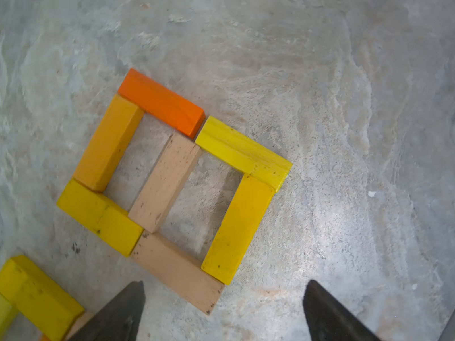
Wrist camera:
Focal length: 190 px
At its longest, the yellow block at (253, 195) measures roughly 8.8 centimetres.
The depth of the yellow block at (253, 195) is 16.8 centimetres.
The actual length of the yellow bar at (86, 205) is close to 8.8 centimetres.
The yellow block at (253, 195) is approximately 2.9 centimetres in width.
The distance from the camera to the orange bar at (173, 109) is 18.4 centimetres.
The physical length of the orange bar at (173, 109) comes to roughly 8.9 centimetres.
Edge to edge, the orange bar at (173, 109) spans 2.8 centimetres.
